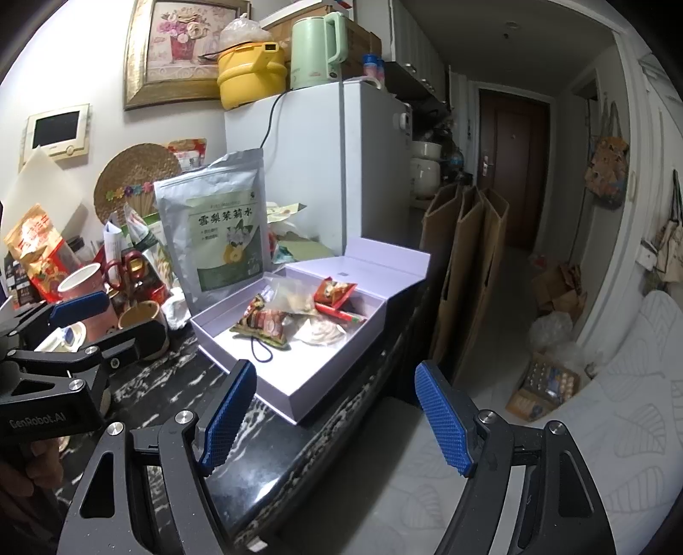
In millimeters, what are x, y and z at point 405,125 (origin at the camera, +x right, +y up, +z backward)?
(221, 529, -697)

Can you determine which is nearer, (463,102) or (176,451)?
(176,451)

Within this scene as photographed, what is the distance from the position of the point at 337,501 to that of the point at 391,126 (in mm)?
949

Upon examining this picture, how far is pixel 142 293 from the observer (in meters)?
0.40

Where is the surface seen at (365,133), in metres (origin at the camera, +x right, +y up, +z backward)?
(0.070, 0.376, -0.546)

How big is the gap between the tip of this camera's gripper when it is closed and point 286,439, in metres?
0.20

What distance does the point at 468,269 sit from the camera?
0.73 metres

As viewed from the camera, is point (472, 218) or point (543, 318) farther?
point (543, 318)

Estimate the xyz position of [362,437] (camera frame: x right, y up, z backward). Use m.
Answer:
(0.057, -0.324, -0.518)

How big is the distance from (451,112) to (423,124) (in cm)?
36.7

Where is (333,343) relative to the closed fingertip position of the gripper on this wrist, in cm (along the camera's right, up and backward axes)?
(-0.5, -4.4, -27.0)

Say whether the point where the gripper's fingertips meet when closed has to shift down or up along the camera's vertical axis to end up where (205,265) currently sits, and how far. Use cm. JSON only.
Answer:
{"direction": "up", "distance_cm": 8.0}

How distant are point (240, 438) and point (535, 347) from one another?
60.67 inches

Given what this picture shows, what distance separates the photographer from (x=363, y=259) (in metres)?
0.66

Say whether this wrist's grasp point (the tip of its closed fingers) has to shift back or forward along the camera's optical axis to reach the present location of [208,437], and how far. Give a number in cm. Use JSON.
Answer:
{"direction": "back", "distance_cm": 6.1}

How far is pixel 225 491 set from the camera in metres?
0.20

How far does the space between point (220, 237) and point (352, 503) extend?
1.792 feet

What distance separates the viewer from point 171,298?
0.40 m

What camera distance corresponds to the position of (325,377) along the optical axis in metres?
0.30

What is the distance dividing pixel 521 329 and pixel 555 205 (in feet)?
5.97

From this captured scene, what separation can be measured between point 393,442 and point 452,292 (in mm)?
393

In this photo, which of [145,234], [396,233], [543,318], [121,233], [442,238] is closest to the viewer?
[121,233]

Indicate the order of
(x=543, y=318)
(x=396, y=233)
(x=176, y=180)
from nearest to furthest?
(x=176, y=180) → (x=396, y=233) → (x=543, y=318)

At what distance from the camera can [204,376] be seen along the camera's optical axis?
1.123 ft

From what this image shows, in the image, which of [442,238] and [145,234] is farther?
[442,238]

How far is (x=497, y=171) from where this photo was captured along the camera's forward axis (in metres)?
2.53

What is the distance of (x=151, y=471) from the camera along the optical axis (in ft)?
0.65
